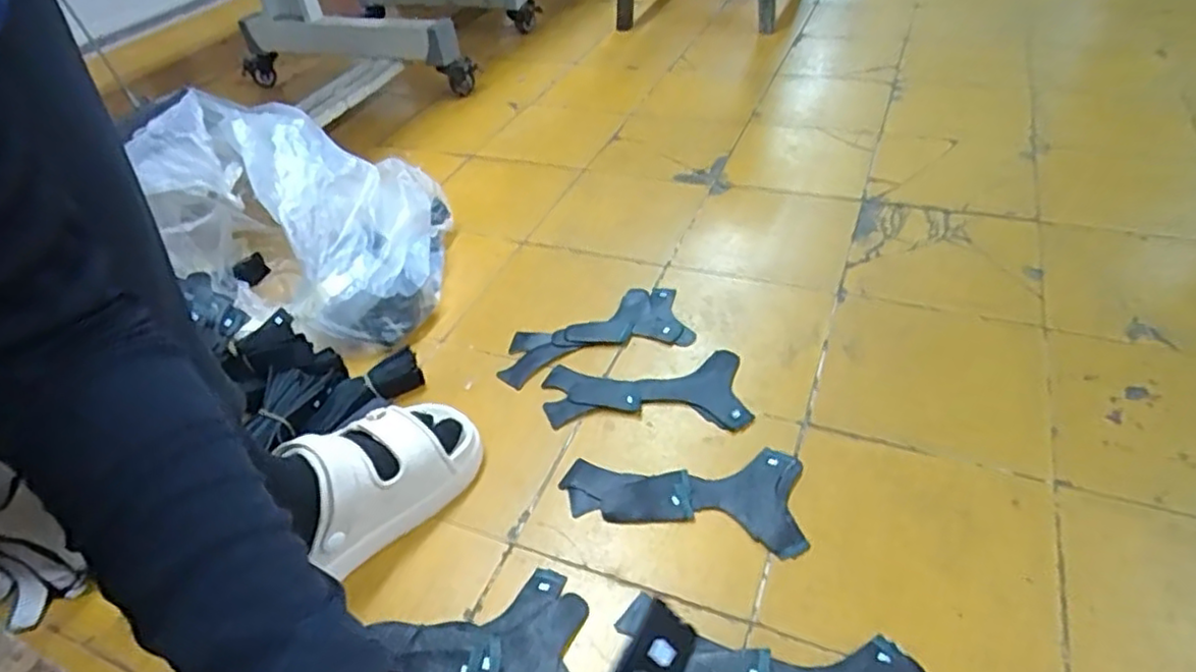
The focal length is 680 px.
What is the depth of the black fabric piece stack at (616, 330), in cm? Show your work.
Edge pixels: (497, 377), (689, 327)
Actual size ~ 21.6 cm
Size in the image = sqrt((689 - 497)**2 + (377 - 327)**2) = 198 px
Depth = focal length * actual size / size in the image = 680 * 21.6 / 198 = 74.2 cm
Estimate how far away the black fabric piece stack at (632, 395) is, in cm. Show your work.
Edge pixels: (543, 410), (749, 410)
Actual size ~ 20.5 cm
Size in the image = 749 - 543 = 206 px
Depth = focal length * actual size / size in the image = 680 * 20.5 / 206 = 67.7 cm
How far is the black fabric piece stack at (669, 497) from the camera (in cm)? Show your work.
Edge pixels: (559, 484), (804, 534)
Actual size ~ 21.5 cm
Size in the image = sqrt((804 - 559)**2 + (534 - 484)**2) = 250 px
Depth = focal length * actual size / size in the image = 680 * 21.5 / 250 = 58.5 cm
